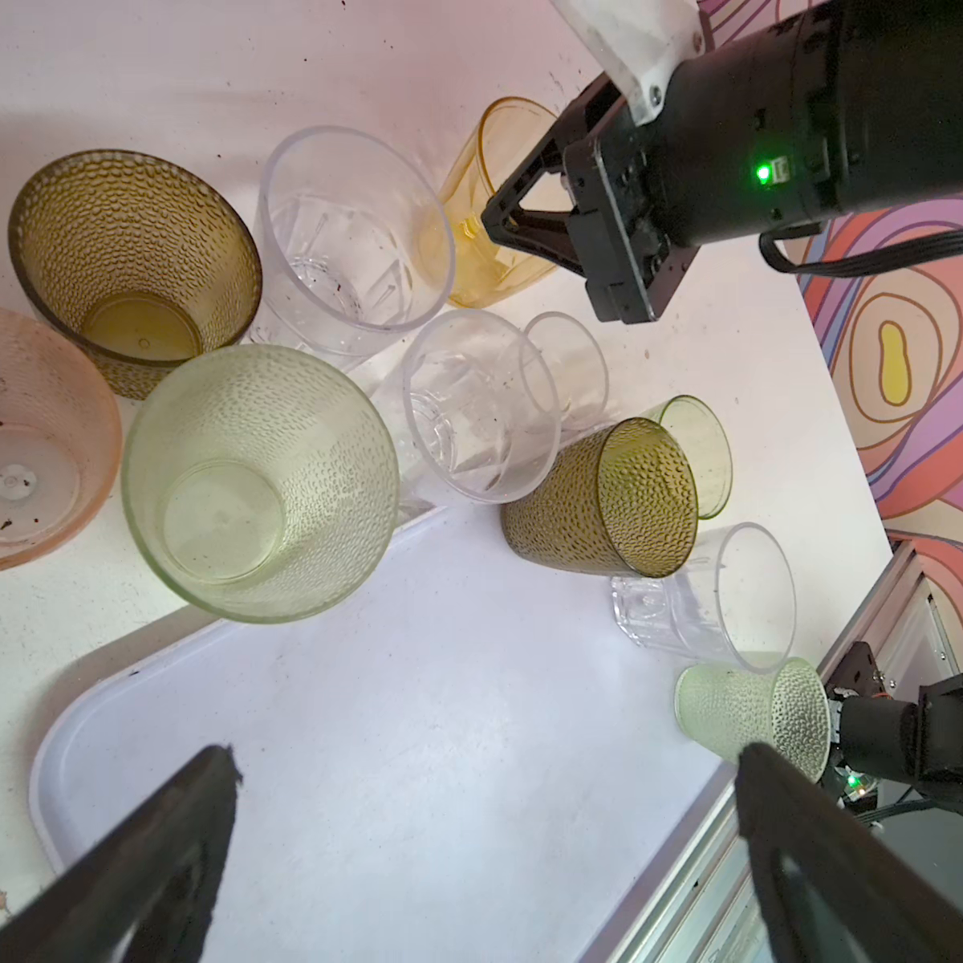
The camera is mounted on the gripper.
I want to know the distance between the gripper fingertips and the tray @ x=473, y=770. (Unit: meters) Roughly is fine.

0.23 m

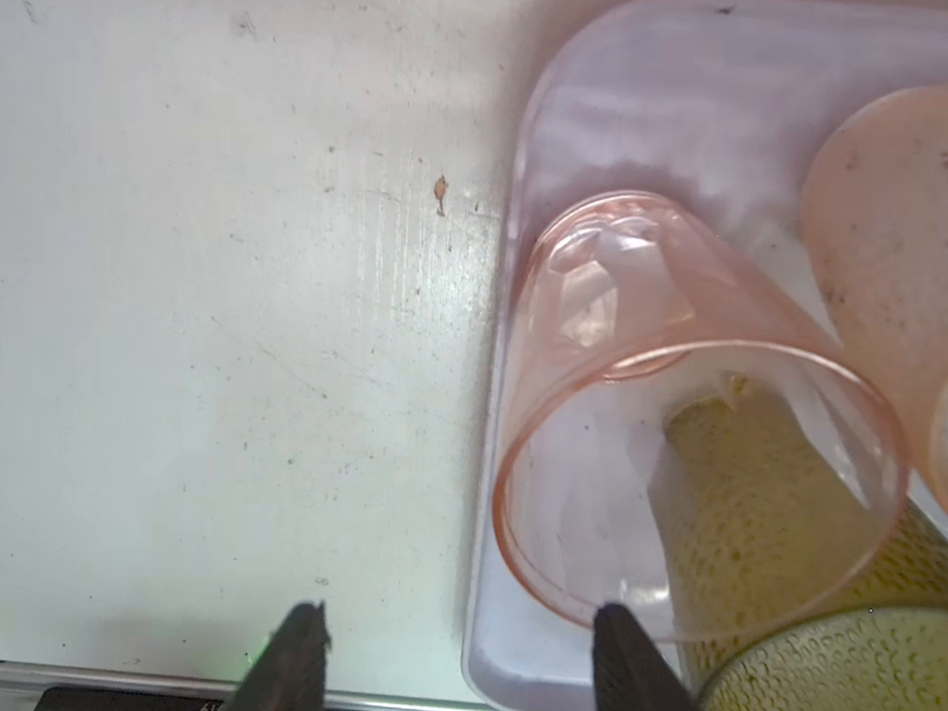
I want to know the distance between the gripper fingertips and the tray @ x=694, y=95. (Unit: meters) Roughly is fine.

0.13 m

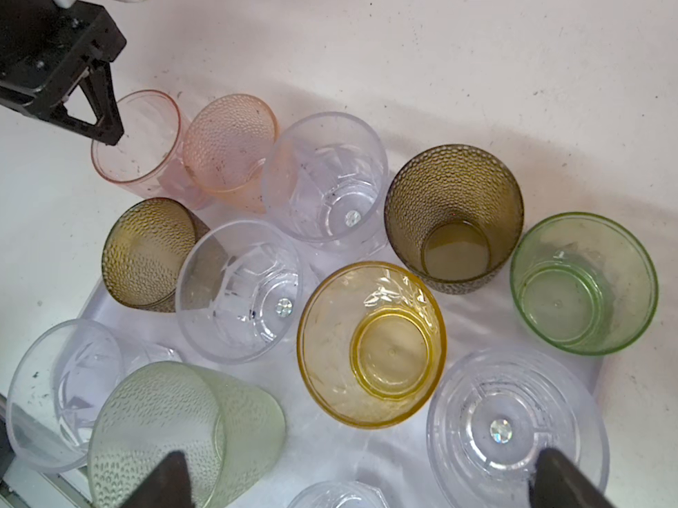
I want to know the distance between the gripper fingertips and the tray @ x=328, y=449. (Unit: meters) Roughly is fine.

0.26 m

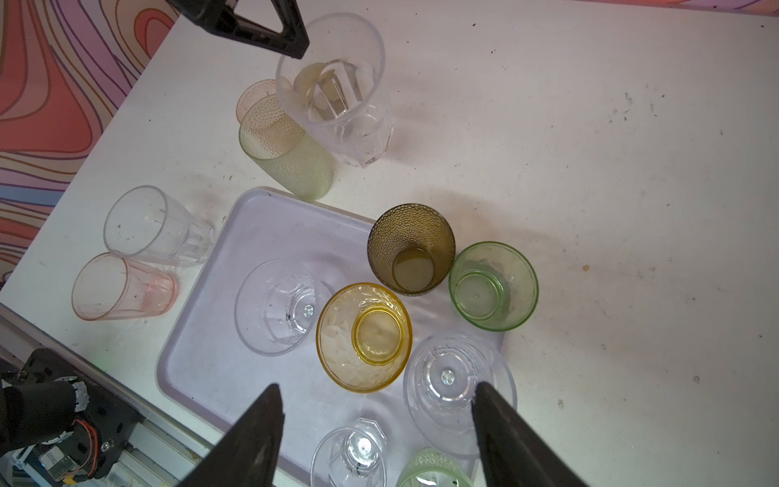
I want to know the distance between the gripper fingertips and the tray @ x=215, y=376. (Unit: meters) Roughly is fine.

0.33 m

